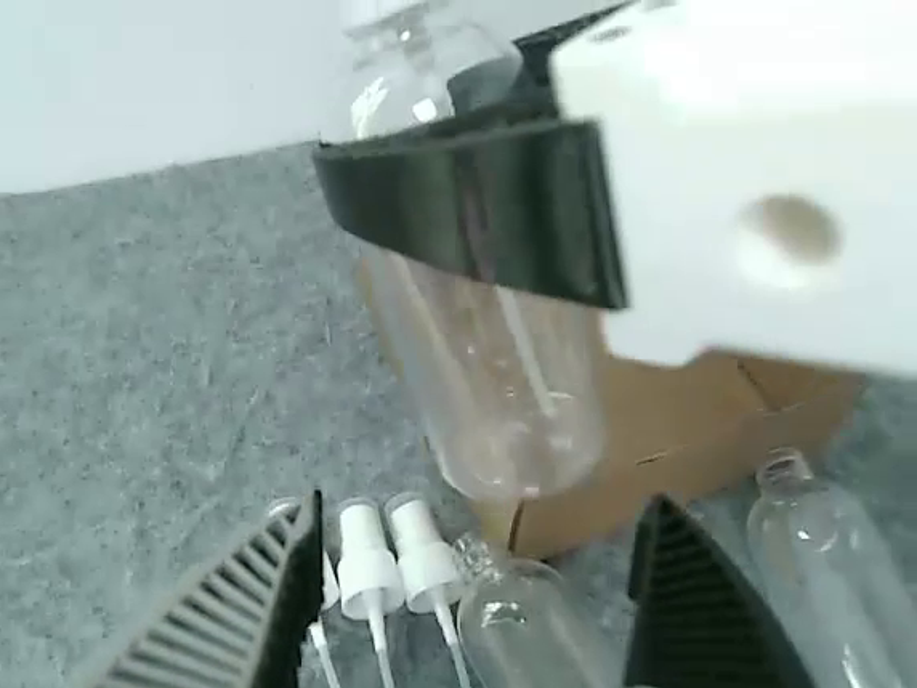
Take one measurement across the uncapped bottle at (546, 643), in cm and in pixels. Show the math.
Physical size ≈ 4.0 cm
Edges: (477, 678), (586, 623)
Size in the image = √((586 - 477)² + (678 - 623)²) = 122 px
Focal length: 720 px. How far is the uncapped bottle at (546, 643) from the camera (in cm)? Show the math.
Distance from the camera = focal length · physical size / size in the image = 720 · 4.0 / 122 = 23.6 cm
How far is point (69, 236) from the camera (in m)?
0.360
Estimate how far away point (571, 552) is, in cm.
25.5
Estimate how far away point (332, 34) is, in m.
0.424
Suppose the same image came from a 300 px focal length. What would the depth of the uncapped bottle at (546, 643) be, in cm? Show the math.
Distance from the camera = focal length · physical size / size in the image = 300 · 4.0 / 122 = 9.8 cm
